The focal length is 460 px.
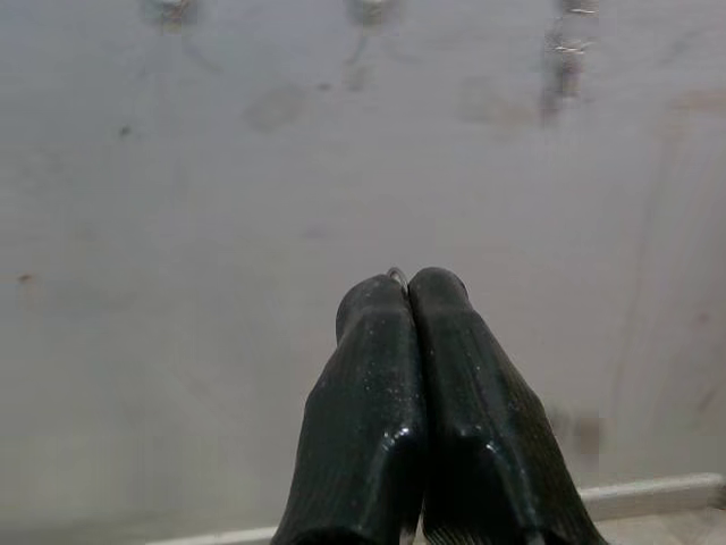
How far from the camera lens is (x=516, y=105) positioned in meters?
0.60

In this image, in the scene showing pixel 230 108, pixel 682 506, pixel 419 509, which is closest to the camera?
pixel 419 509

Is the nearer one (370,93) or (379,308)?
(379,308)

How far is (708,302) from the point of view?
0.81 metres

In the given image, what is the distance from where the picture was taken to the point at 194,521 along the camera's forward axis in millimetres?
886

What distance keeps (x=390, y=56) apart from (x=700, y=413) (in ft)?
2.89

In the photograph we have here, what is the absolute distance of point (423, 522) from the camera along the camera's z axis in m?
0.07

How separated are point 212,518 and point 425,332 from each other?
98.2cm

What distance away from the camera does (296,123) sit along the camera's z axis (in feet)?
1.92

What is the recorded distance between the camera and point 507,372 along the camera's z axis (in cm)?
6.6

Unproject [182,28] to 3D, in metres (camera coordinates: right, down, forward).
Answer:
(-0.204, -0.271, 0.526)

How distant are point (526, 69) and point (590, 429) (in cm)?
67.1

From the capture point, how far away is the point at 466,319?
7.4 cm

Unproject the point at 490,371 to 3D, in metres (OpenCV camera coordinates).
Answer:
(0.018, 0.015, 0.064)

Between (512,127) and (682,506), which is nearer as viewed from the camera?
(512,127)

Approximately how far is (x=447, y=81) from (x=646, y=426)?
2.499 ft

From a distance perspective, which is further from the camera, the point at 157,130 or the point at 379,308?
the point at 157,130

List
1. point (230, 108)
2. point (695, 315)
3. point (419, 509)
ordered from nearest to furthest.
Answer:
point (419, 509) → point (230, 108) → point (695, 315)

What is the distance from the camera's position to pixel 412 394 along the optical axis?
62 millimetres

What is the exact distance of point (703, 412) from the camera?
88.6 centimetres

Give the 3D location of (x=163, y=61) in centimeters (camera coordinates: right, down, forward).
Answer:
(-23.1, -23.9, 53.9)

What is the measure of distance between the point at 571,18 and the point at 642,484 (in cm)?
90.2

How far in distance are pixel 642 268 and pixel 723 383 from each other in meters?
0.32
